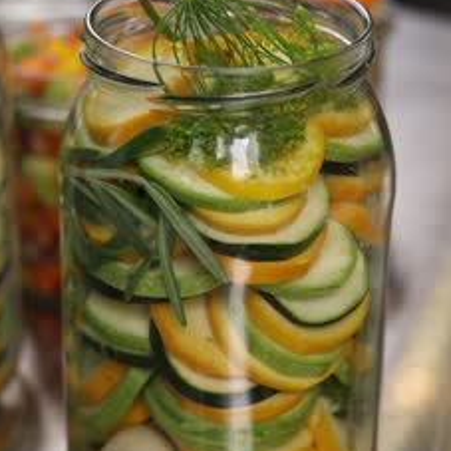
distance from camera to the dill sprig located at (231, 18) ... 68.3 cm.
3D dist the point at (153, 144) to the dill sprig located at (231, 18) ... 4.8 cm.
straight-line distance the blurred background jar located at (42, 68) to the pickled vegetable in jar located at (223, 273) ... 22.4 cm.
the blurred background jar located at (42, 68) depth from viewpoint ... 86.5 cm.
range to the pickled vegetable in jar located at (223, 273) ... 66.3 cm.
the point at (2, 324) z distance from camera ... 78.2 cm.
